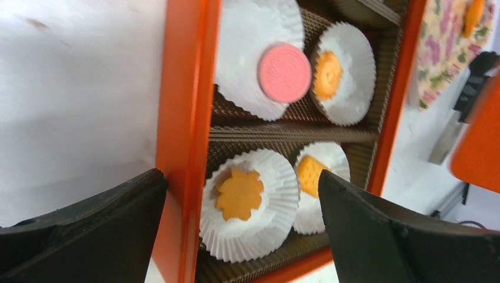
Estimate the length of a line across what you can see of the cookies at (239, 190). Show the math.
Actual span: about 3.5 cm
Edges: (238, 218), (240, 170)
Apparent span = sqrt((240 - 238)^2 + (218 - 170)^2) = 48 px
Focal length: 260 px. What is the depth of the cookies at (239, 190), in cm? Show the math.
Depth = focal length * actual span / apparent span = 260 * 3.5 / 48 = 19.0 cm
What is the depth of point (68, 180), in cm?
14.0
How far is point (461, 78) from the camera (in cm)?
48.9
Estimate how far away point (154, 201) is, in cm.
13.0
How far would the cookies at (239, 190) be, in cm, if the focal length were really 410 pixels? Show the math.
Depth = focal length * actual span / apparent span = 410 * 3.5 / 48 = 29.9 cm
